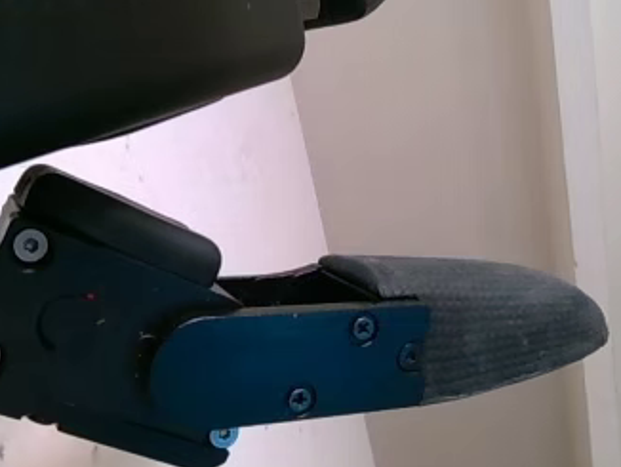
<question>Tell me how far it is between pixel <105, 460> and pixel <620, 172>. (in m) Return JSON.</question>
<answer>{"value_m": 0.546}</answer>
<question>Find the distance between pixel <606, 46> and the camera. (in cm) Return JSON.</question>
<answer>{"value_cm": 63.6}</answer>
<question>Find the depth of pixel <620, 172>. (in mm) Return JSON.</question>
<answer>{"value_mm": 671}</answer>
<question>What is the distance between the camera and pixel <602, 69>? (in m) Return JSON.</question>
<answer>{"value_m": 0.642}</answer>
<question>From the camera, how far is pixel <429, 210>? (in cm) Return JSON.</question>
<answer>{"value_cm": 70.5}</answer>
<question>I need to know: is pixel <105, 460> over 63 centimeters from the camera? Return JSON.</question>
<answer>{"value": false}</answer>
